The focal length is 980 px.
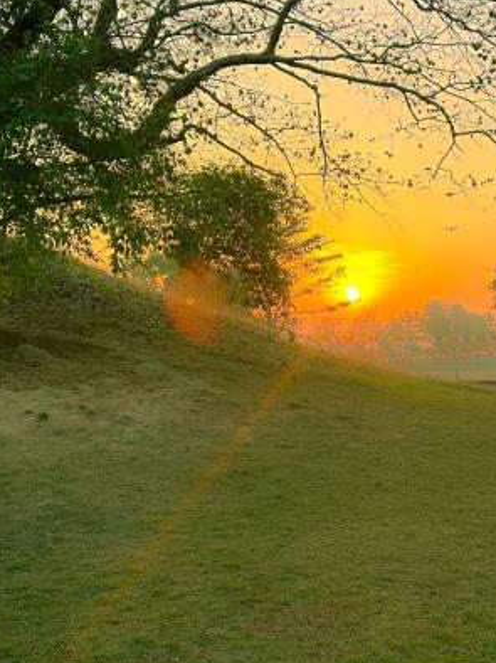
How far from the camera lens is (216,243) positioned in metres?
19.1

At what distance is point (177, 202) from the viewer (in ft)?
45.7

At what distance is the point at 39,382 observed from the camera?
1403 cm

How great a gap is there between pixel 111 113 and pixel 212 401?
13.9ft

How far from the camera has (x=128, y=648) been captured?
5403 millimetres

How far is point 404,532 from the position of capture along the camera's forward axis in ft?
26.6

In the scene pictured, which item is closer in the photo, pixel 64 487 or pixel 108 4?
pixel 64 487

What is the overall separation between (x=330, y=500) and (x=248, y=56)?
392 inches

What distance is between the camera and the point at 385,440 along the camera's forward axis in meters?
12.6

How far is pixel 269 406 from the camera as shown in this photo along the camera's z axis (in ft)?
46.8

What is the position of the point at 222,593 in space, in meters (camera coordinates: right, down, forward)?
(-0.16, 1.67, 6.39)

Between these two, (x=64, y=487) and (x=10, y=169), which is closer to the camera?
(x=64, y=487)

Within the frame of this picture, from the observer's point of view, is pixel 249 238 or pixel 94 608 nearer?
pixel 94 608

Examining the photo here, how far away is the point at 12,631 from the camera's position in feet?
18.7

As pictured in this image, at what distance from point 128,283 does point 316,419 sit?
12091 millimetres

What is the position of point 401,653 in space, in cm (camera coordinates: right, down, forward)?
(82, 172, 533)

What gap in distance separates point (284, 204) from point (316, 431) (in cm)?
919

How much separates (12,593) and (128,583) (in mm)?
745

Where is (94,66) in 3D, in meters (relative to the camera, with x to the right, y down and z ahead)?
(-2.17, -3.76, 13.87)

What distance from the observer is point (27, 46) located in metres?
12.8

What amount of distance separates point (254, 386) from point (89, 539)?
26.8 feet

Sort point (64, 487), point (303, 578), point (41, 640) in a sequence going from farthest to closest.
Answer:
point (64, 487), point (303, 578), point (41, 640)

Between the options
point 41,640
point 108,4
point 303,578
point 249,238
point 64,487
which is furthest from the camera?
point 249,238
